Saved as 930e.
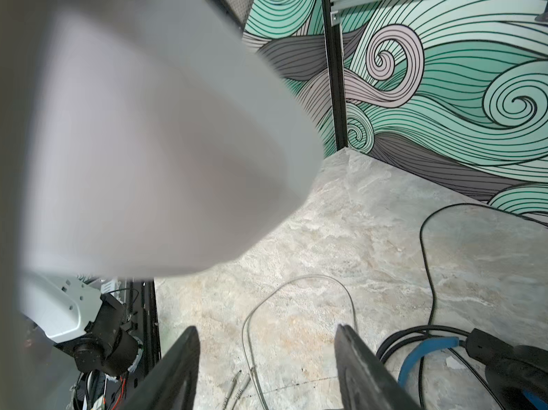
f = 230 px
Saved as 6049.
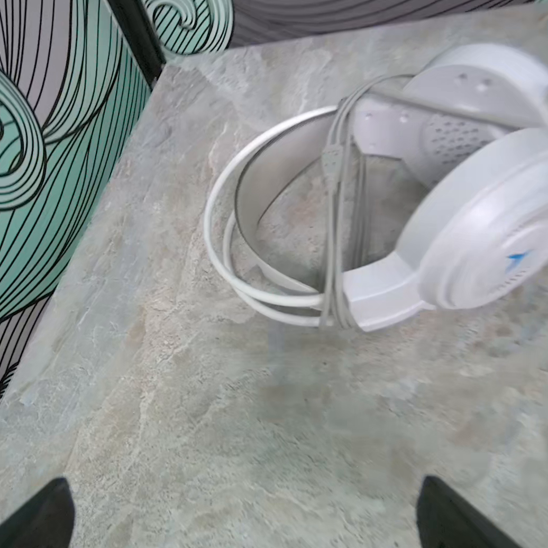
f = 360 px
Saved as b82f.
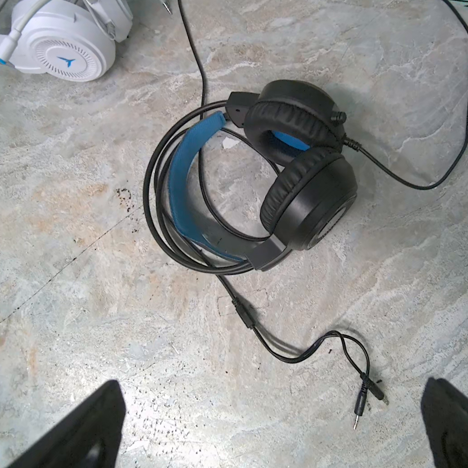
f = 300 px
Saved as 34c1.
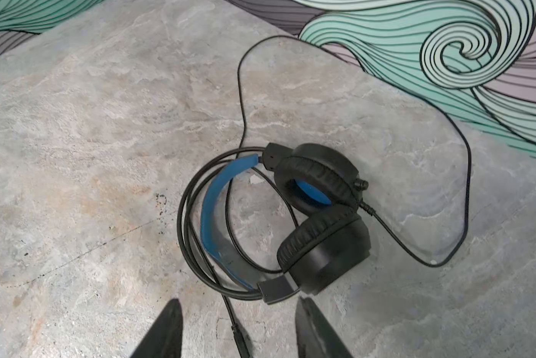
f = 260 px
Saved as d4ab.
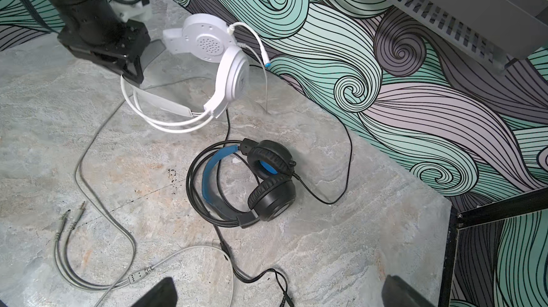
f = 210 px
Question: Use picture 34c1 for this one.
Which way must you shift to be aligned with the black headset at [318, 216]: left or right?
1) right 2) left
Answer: 1

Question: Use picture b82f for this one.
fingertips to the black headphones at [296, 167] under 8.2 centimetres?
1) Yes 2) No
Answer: 2

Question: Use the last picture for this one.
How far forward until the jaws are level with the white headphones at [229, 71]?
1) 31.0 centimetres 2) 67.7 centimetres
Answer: 1

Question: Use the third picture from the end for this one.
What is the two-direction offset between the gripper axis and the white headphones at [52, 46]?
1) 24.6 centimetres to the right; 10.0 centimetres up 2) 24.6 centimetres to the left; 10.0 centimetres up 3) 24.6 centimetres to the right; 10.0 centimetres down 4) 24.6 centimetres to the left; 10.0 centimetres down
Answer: 2

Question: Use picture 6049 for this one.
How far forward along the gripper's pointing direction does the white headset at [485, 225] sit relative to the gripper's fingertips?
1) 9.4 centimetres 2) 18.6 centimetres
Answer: 1

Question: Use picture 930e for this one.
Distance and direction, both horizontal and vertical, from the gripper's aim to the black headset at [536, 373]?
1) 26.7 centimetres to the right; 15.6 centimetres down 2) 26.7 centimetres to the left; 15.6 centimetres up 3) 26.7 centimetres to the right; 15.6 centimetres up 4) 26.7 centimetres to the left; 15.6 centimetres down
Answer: 1

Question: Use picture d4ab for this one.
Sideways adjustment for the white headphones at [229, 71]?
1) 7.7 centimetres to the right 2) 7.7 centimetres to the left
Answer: 2

